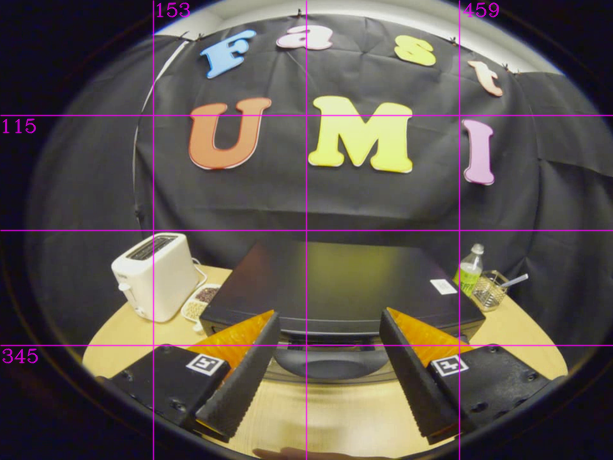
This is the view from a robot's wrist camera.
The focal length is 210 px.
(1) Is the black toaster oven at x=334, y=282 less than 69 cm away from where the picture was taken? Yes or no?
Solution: Yes
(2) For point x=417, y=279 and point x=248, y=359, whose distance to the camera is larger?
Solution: Point x=417, y=279
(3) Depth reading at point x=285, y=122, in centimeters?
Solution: 65.3 cm
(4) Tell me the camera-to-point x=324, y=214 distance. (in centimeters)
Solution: 73.3 cm
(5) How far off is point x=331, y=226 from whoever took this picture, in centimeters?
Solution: 74.2 cm
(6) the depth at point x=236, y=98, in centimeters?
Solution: 62.9 cm
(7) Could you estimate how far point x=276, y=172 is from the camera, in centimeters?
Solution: 70.6 cm
